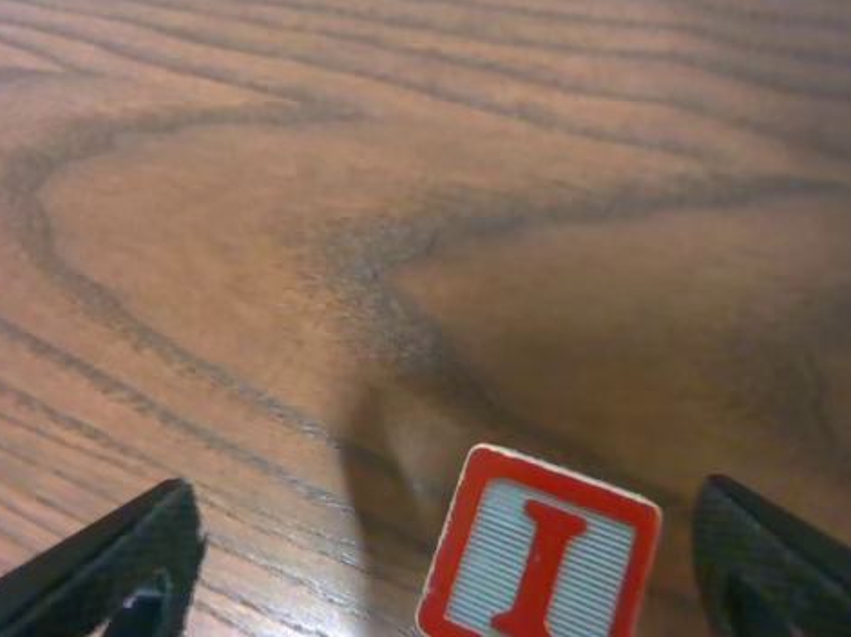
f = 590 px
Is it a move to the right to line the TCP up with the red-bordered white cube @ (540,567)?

yep

